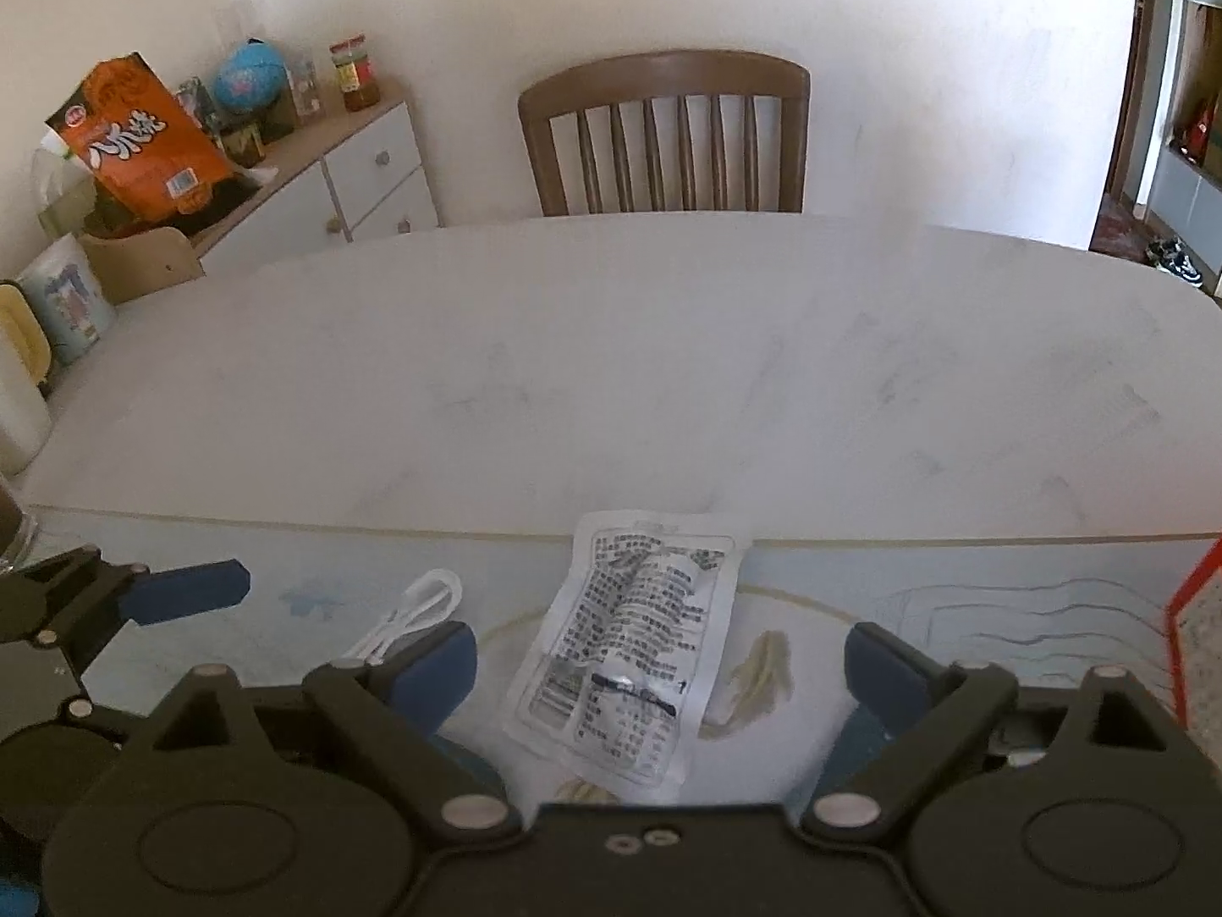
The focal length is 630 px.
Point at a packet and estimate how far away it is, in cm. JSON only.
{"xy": [631, 650], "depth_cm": 20.4}
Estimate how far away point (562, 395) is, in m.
0.316
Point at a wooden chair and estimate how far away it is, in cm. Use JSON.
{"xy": [666, 77], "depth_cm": 82.6}
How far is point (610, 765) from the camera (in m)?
0.188
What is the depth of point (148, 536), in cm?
27.7
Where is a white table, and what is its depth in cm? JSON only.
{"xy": [678, 371], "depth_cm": 32.1}
